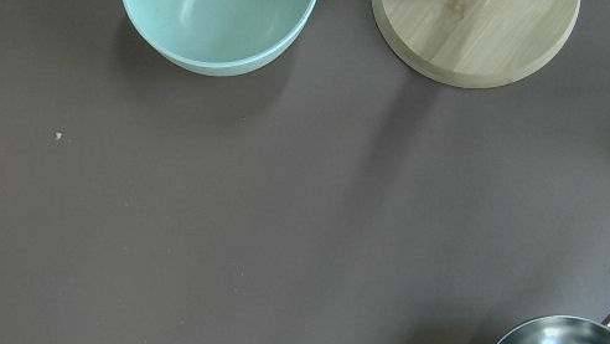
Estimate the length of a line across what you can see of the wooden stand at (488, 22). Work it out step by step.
Real size ≈ 14.0 cm
Edge pixels: (377, 22), (574, 22)
Size in pixels = 574 − 377 = 197 px
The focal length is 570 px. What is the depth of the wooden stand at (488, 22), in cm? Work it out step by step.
Distance = focal length × real size ÷ size in pixels = 570 × 14.0 ÷ 197 = 40.5 cm
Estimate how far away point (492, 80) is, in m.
0.41
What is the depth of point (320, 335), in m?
0.40
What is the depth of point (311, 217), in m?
0.41
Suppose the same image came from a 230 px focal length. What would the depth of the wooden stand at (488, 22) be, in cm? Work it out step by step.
Distance = focal length × real size ÷ size in pixels = 230 × 14.0 ÷ 197 = 16.3 cm
